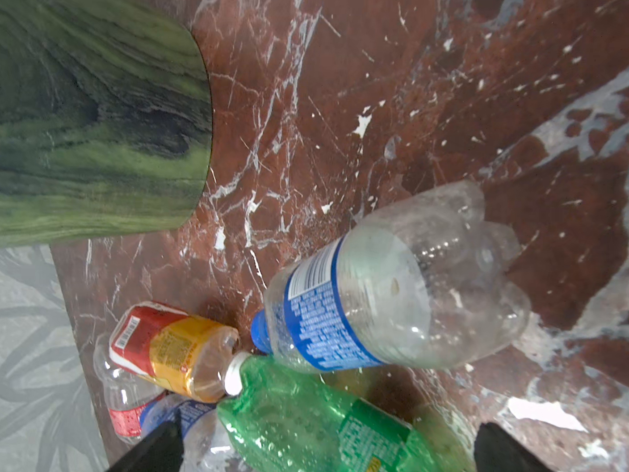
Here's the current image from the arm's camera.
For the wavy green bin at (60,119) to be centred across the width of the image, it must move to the right.
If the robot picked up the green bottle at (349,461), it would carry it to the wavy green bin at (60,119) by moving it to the left in the frame.
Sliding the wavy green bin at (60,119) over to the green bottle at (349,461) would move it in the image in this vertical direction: down.
